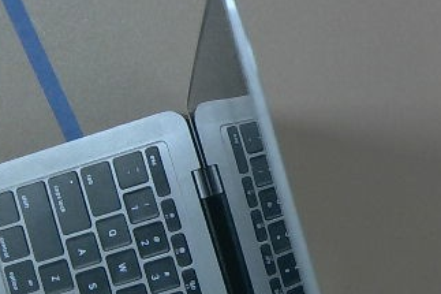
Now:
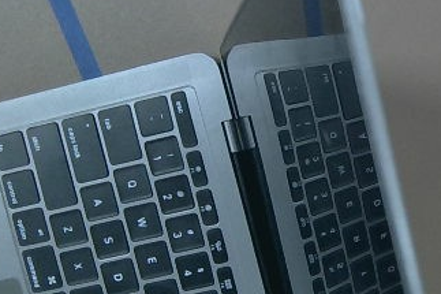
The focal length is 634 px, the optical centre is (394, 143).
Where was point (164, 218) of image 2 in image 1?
[142, 262]
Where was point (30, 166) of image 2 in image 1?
[20, 222]
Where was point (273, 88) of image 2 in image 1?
[236, 139]
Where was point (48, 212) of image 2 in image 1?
[37, 263]
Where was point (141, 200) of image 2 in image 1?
[121, 247]
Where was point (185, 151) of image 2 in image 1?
[159, 199]
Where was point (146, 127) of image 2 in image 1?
[124, 180]
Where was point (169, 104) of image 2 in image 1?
[144, 158]
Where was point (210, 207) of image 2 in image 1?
[184, 249]
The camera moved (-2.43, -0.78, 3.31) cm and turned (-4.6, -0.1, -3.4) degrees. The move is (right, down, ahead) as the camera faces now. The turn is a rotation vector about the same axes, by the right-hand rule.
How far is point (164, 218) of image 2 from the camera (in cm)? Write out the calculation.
Same point in image 1: (142, 262)
Lens distortion: small
With the camera's turn undone = (142, 262) rotated by (4.6, 0.1, 3.4) degrees = (141, 195)
Parallax in x = 141 - 164 = -23 px
Pixels from centre = 141 - 394 = -253 px
Depth = (focal length * move right - pixels from centre * move ahead) / parallax = (634 * (-2.43) - (-253) * 3.31) / (-23) = (-1540.62 - (-837.43)) / (-23) = -703.19 / (-23) = 30.6 cm
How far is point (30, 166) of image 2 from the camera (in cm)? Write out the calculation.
Same point in image 1: (20, 222)
Lens distortion: small
With the camera's turn undone = (20, 222) rotated by (4.6, 0.1, 3.4) degrees = (21, 149)
Parallax in y = 149 - 166 = -17 px
Pixels from centre = 149 - 143 = 6 px
Depth = (focal length * move down - pixels from centre * move ahead) / parallax = (634 * (-0.78) - 6 * 3.31) / (-17) = (-494.52 - 19.86) / (-17) = -514.38 / (-17) = 30.3 cm
